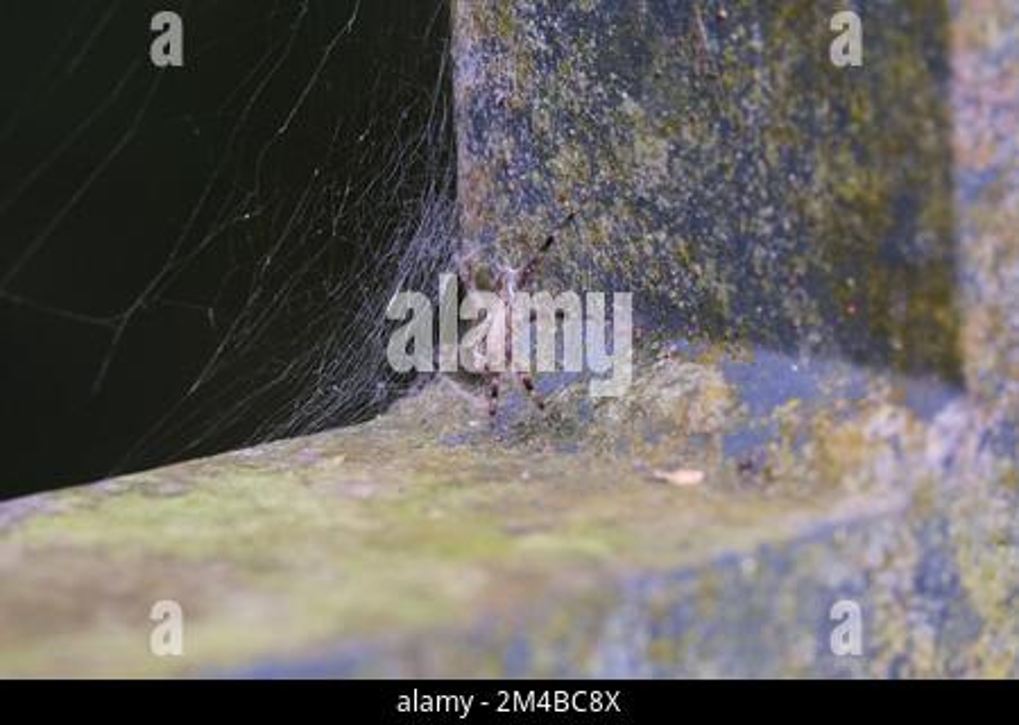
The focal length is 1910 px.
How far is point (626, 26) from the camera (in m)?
0.170
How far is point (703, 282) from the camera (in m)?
0.166
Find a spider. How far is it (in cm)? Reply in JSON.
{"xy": [506, 297], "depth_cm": 18.7}
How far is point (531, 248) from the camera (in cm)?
18.5
